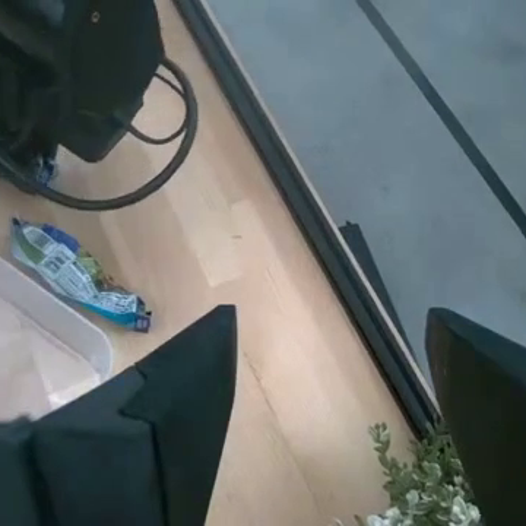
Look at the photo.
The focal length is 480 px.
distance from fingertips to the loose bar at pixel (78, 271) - 30cm.
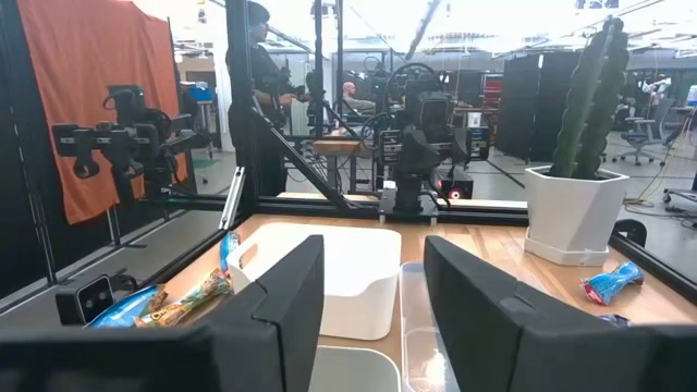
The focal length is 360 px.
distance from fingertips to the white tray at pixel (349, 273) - 41cm.
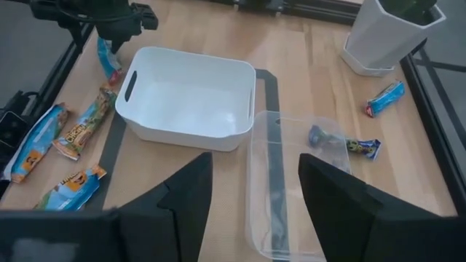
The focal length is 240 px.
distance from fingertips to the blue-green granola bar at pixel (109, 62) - 42cm.
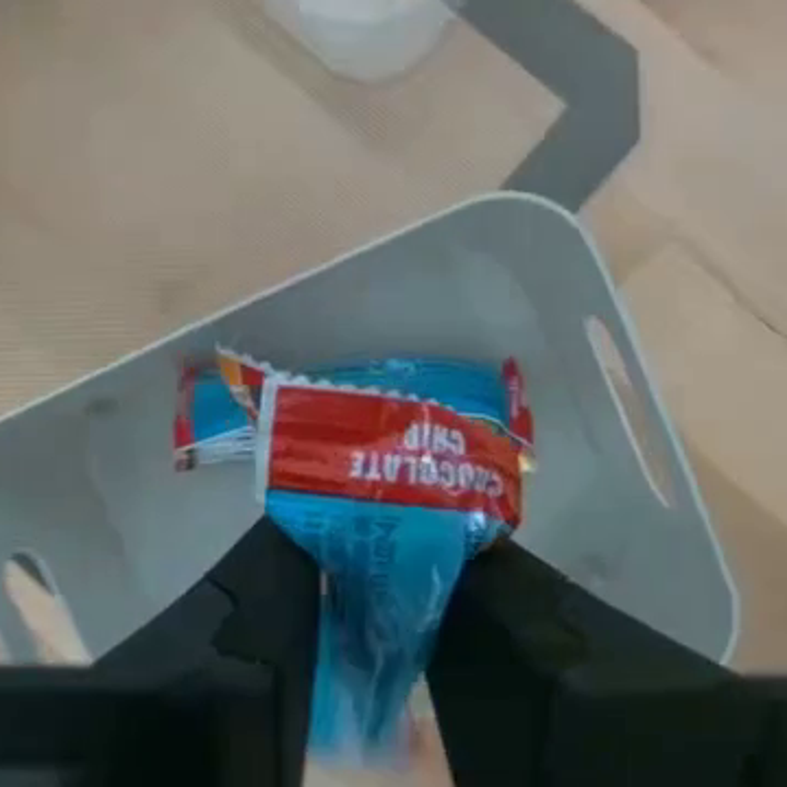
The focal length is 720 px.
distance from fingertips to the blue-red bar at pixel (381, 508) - 4cm.
